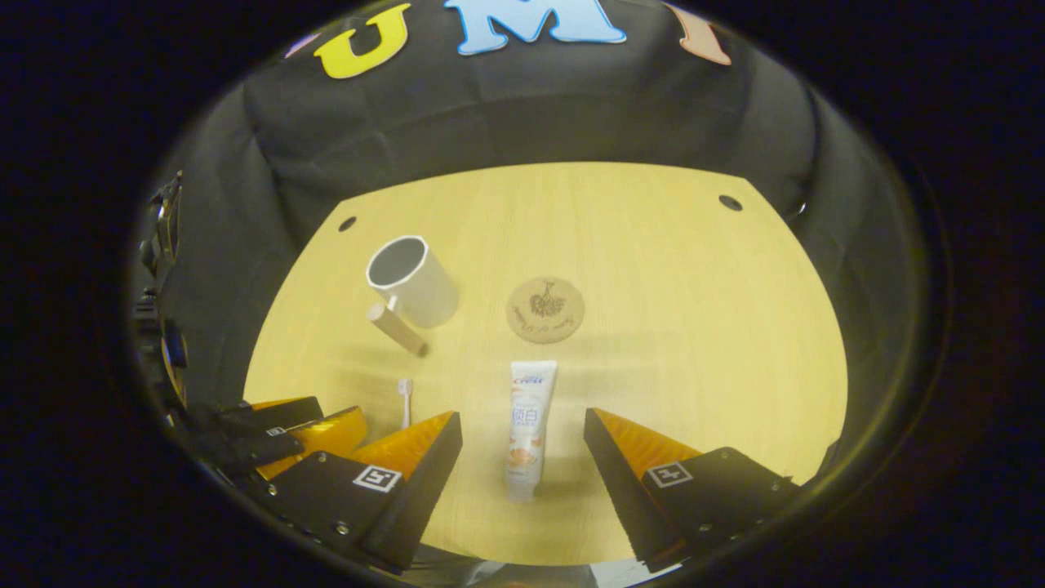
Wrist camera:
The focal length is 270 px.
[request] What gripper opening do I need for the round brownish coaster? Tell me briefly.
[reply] 88 mm
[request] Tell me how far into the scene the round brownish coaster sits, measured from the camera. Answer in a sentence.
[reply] It's about 305 mm away.
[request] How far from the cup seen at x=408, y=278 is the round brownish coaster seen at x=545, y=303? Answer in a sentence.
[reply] It comes to 153 mm.
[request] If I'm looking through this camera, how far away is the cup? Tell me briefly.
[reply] 238 mm from the camera.
